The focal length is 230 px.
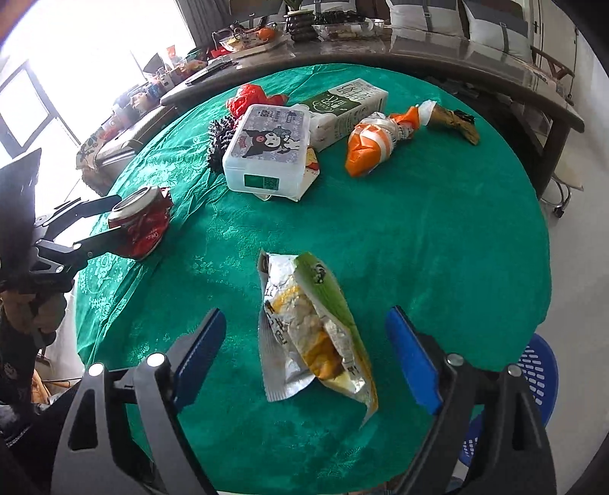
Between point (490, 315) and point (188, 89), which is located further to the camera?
point (188, 89)

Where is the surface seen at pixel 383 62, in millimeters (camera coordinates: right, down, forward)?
(166, -398, 350)

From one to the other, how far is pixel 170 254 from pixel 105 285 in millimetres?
122

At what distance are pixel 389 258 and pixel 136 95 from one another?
148.4 centimetres

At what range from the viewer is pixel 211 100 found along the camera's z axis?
433mm

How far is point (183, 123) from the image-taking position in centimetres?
39.1

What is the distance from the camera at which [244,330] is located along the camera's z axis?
149 mm

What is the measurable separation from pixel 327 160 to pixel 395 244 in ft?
0.370

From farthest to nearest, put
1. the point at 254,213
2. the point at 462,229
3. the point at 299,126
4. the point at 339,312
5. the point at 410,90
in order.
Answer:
the point at 410,90 → the point at 254,213 → the point at 299,126 → the point at 462,229 → the point at 339,312

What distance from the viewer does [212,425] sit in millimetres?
116

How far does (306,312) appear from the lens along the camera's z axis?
110 mm

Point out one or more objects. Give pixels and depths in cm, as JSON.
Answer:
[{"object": "snack wrapper", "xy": [312, 335], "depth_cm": 10.7}, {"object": "green-clothed bench", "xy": [438, 236], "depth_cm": 15.4}]

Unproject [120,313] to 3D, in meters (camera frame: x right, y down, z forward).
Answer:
(-0.175, 0.058, 0.167)

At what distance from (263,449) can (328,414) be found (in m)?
0.048

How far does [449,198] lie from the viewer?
167mm

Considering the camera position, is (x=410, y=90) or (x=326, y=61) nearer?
(x=410, y=90)

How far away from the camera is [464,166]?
7.16 inches

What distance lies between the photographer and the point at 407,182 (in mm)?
185
